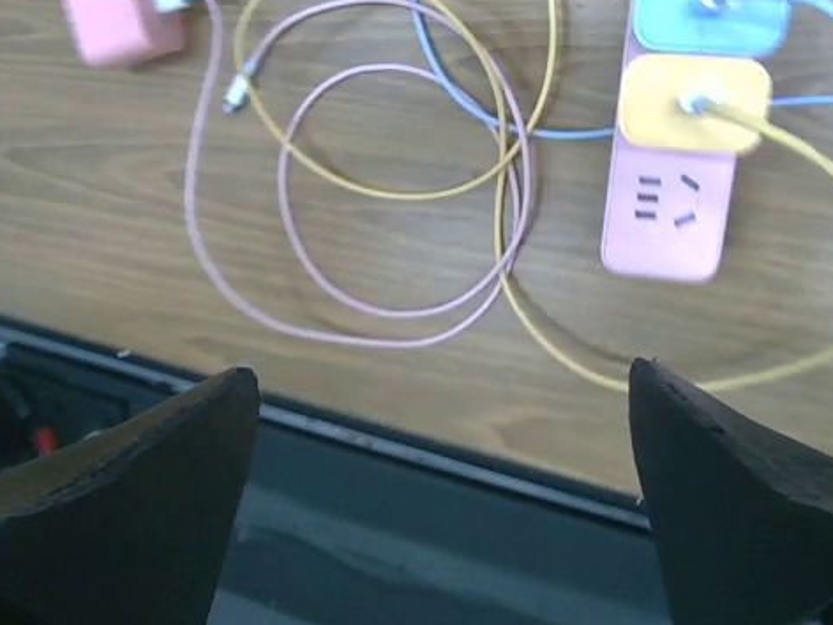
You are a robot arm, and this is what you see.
(1) Reply with right or left: which side of the yellow plug at pixel x=660, y=83 is the small pink plug at pixel x=119, y=30 on in the image?
Solution: left
(2) Using the small pink plug at pixel x=119, y=30 as the baseline, is the yellow plug at pixel x=660, y=83 farther from the camera or closer to it?
Solution: closer
